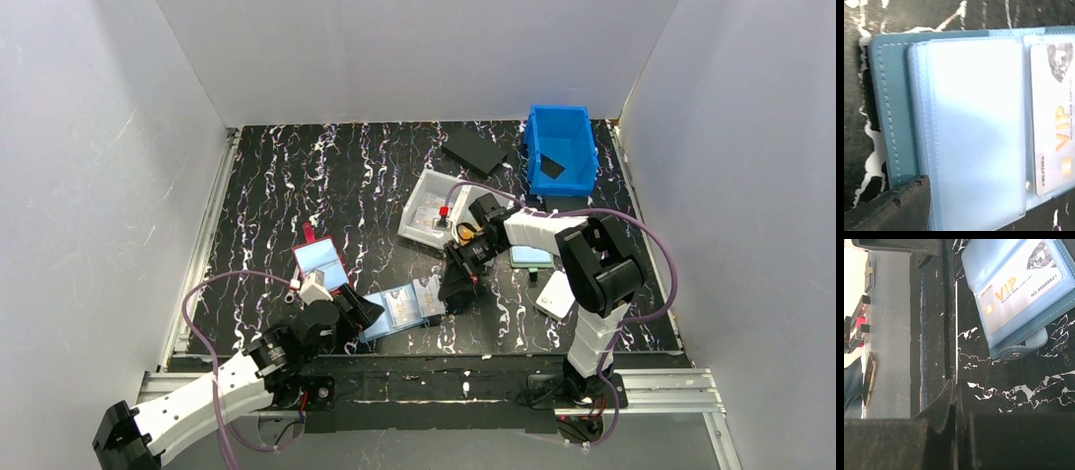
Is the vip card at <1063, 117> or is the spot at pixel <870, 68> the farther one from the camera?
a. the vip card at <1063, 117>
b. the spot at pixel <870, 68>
a. the vip card at <1063, 117>

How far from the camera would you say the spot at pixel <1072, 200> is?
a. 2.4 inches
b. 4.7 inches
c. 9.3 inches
c. 9.3 inches

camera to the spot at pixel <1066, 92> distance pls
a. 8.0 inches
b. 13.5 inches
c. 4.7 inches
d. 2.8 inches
a. 8.0 inches

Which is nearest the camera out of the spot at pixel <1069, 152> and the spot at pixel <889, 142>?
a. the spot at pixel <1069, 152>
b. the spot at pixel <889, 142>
b. the spot at pixel <889, 142>

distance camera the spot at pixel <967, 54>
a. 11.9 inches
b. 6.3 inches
b. 6.3 inches

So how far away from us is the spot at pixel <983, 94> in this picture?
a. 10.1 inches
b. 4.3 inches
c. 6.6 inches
c. 6.6 inches

